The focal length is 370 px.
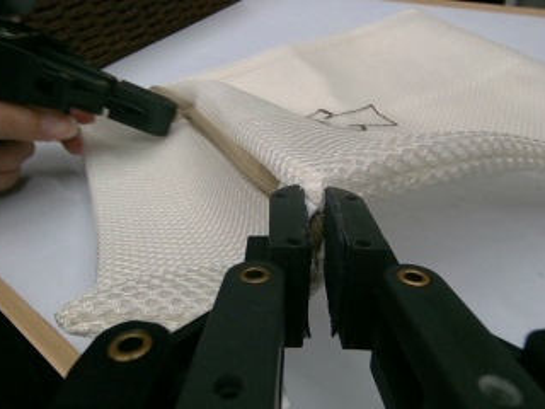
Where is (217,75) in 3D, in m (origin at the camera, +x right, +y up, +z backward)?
(-0.052, 0.122, -0.353)

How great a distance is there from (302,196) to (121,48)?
15.57 inches

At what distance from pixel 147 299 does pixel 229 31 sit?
402mm

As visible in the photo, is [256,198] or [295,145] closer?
[295,145]

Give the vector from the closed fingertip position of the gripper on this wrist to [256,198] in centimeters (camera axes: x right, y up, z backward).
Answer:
(-2.0, 1.0, -9.3)

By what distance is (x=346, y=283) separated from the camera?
77mm

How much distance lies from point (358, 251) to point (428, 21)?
399 millimetres

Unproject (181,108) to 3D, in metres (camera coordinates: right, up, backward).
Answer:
(-0.066, 0.070, -0.270)

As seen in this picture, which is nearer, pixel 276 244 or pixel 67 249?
pixel 276 244

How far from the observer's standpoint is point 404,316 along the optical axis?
0.06m

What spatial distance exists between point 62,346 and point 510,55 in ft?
1.28

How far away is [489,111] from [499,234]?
119 millimetres

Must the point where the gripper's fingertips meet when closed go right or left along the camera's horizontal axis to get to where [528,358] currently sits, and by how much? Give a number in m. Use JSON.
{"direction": "right", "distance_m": 0.027}

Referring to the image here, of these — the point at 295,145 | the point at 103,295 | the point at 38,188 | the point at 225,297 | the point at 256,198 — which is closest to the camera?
the point at 225,297

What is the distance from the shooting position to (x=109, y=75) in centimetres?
24.2

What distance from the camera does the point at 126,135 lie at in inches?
11.25

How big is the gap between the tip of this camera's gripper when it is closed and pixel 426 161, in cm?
5.6

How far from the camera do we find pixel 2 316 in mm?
202

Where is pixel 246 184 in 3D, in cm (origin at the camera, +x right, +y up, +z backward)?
(-1.5, 1.1, -21.5)

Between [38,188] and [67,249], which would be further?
[38,188]

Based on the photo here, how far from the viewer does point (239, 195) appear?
20.9cm

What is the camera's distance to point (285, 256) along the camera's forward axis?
78 millimetres

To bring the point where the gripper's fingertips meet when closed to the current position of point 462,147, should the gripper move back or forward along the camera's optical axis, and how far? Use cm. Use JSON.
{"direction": "forward", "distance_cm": 2.6}

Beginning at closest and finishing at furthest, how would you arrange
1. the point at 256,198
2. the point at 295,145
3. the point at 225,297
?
the point at 225,297 → the point at 295,145 → the point at 256,198

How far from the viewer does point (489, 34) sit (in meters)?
0.37

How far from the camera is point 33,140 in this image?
22.7 centimetres

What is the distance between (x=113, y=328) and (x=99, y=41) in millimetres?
415
